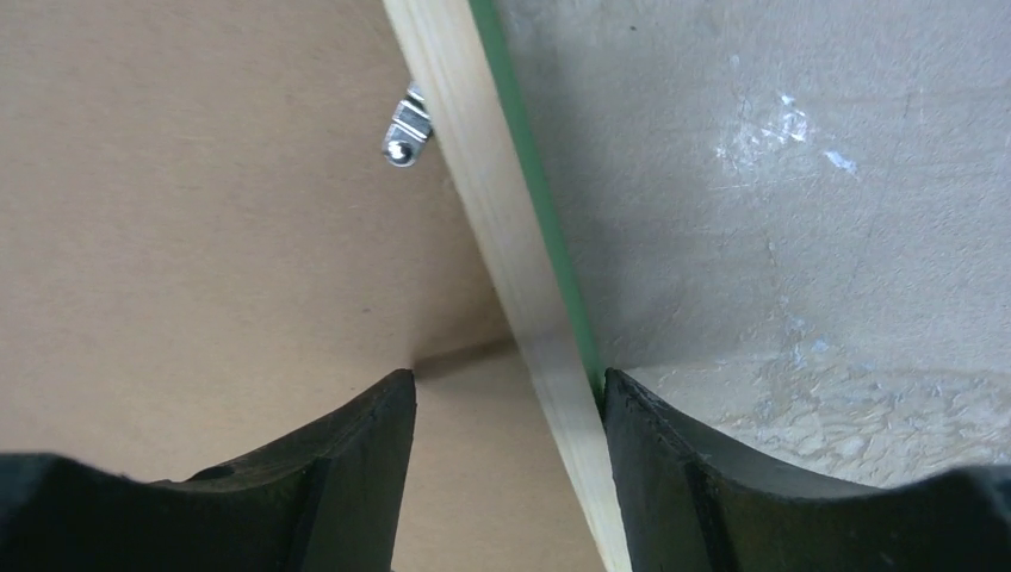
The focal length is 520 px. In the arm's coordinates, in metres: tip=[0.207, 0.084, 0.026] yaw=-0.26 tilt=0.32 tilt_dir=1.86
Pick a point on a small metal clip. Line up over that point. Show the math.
Small metal clip: pixel (409, 131)
Where the gripper would land: (515, 361)
Offset right in the image: about -0.025 m
Offset up in the image: about 0.069 m
Image right, in the arm's axes = (cos(yaw), sin(yaw)) = (cos(-0.26), sin(-0.26)) = (0.966, -0.257)
Image up, in the arm's axes = (-sin(yaw), cos(yaw)) = (0.257, 0.966)
Move = offset right * image right + offset up * image up = -0.025 * (0.966, -0.257) + 0.069 * (0.257, 0.966) = (-0.006, 0.073) m
New position = tip + move = (0.207, 0.084) + (-0.006, 0.073) = (0.201, 0.157) m
Length of the move = sqrt((-0.006)^2 + 0.073^2) = 0.073 m
Lined up before the move (within 0.02 m)? 0.073 >= 0.02, so no
